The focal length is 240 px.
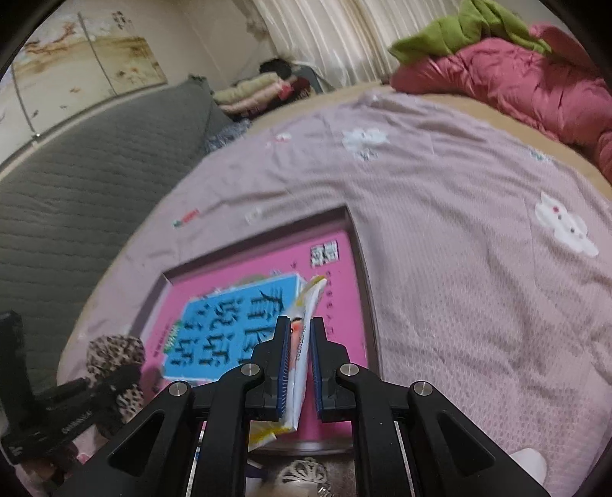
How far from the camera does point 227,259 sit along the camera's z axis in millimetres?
304

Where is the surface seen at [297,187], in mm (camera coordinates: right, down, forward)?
(-8, -118, 361)

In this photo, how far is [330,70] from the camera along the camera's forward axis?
1878mm

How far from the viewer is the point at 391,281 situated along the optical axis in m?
0.185

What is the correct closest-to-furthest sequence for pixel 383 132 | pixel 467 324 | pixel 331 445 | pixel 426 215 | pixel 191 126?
1. pixel 331 445
2. pixel 467 324
3. pixel 426 215
4. pixel 383 132
5. pixel 191 126

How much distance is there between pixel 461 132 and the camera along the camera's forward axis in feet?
0.966

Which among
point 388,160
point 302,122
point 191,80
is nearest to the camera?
point 388,160

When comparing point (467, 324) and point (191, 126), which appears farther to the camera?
point (191, 126)

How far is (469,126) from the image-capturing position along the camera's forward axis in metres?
0.299

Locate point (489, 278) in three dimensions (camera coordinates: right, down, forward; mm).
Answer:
(149, 13, 144)

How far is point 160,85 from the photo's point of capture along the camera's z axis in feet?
3.669

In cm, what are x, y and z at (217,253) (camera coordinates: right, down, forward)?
(-11.3, -1.2, 30.2)

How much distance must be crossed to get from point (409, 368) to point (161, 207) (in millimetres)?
815

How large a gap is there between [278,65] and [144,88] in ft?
4.691

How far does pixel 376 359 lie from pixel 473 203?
0.197 metres

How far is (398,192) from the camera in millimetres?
255

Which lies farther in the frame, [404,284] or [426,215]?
[426,215]

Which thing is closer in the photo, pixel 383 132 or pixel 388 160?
pixel 388 160

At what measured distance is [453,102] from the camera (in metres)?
0.464

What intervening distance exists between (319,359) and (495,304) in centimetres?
14.6

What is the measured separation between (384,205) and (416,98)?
1.825 feet

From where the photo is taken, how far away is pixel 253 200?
0.399 metres

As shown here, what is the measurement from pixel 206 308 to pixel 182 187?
0.620 meters
